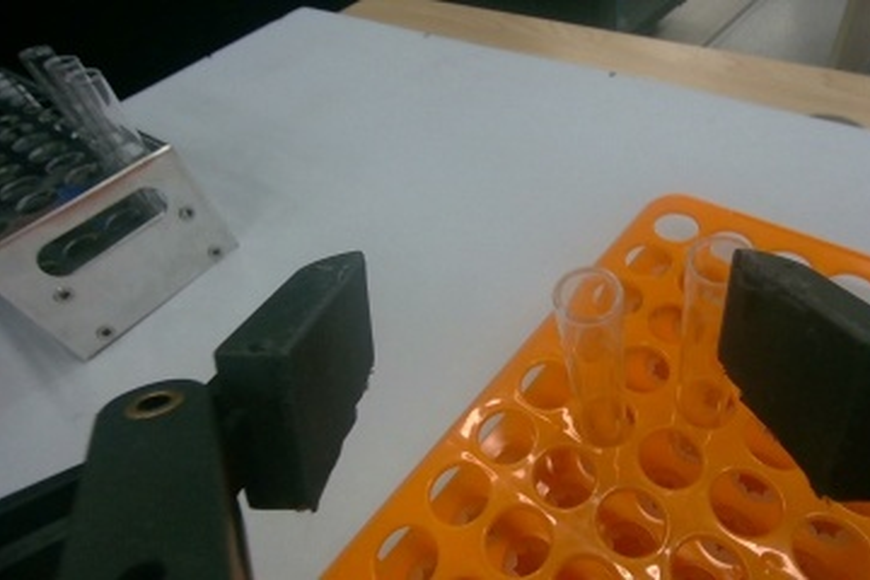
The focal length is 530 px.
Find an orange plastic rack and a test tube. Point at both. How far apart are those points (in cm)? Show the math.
Orange plastic rack: at (685, 503), depth ~ 14.5 cm
Test tube: at (590, 291), depth ~ 11.7 cm
Difference across the image ~ 6.6 cm
Depth difference = 14.5 - 11.7 = 2.8 cm
Straight-line distance = sqrt(difference across the image**2 + depth difference**2) = sqrt(6.6**2 + 2.8**2) = 7.2 cm
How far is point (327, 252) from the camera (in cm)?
31.1
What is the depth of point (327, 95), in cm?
44.3
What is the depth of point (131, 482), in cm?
5.6
